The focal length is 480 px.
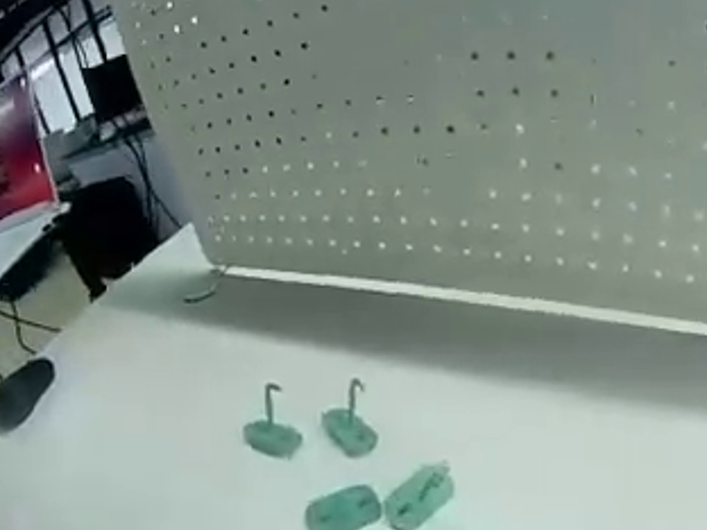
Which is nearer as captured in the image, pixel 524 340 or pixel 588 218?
pixel 588 218

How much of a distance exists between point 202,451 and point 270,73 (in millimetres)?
304

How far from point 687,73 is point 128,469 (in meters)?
0.48

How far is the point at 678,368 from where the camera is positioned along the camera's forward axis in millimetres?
284

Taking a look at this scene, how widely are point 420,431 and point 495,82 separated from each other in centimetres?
23.7

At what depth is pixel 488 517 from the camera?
23.2 cm

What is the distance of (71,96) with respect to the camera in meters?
5.03

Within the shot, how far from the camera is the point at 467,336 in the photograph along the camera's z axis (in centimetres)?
37.0

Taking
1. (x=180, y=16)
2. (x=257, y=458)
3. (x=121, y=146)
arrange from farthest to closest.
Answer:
1. (x=121, y=146)
2. (x=180, y=16)
3. (x=257, y=458)

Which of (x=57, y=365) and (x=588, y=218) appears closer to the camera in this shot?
(x=588, y=218)

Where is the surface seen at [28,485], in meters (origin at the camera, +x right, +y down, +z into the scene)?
(-0.297, 0.187, 0.326)

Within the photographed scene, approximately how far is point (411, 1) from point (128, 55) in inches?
12.17

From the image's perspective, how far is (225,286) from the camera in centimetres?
53.5

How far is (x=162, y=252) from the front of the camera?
0.68m

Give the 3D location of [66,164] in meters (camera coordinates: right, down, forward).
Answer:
(-1.977, -0.771, 2.875)

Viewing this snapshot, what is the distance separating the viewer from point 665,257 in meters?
0.29

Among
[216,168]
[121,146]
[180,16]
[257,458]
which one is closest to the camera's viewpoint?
[257,458]

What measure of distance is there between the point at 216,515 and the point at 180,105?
0.37m

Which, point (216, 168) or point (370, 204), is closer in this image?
point (370, 204)

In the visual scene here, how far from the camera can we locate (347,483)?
0.28 metres

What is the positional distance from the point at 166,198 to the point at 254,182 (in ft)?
7.58

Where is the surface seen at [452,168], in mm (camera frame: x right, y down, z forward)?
(72, -72, 347)

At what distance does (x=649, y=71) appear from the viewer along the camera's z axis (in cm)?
23.7
